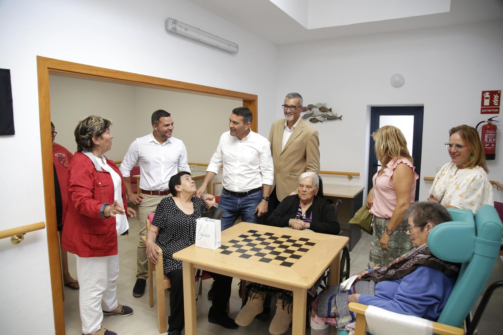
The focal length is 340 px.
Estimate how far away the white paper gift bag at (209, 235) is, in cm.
221.7
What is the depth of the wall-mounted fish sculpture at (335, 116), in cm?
523.0
